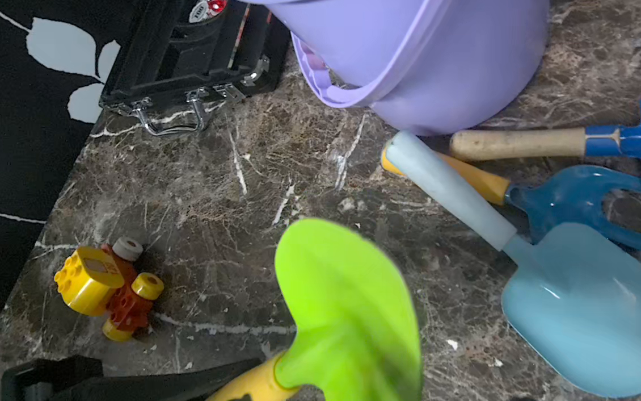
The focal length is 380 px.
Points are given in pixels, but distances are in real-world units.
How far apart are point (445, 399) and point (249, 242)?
219 millimetres

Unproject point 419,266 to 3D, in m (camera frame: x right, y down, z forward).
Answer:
(0.075, 0.046, 0.277)

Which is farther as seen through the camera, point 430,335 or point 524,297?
point 430,335

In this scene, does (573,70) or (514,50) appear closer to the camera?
(514,50)

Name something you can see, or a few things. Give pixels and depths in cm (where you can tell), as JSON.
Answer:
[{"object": "blue rake", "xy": [577, 197], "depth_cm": 22.3}, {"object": "light blue spade", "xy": [591, 305], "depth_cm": 20.3}, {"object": "lime blade", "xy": [348, 334]}, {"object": "wooden handle", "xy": [534, 143], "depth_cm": 24.0}]

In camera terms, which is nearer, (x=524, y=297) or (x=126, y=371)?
(x=524, y=297)

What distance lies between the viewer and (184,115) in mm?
515

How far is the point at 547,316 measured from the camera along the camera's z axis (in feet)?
0.705

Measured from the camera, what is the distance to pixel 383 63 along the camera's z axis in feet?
0.688

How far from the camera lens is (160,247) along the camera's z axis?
0.451 meters

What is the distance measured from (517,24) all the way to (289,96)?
0.255 meters

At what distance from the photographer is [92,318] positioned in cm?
47.4

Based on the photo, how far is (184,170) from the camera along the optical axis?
1.558 feet

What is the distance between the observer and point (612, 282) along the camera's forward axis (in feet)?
0.638

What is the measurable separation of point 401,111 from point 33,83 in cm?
59.7

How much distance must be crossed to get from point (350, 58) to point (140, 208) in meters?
0.372

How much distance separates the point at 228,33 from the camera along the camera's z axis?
488 mm

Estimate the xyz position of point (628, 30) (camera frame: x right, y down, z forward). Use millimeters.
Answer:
(222, -114, 243)
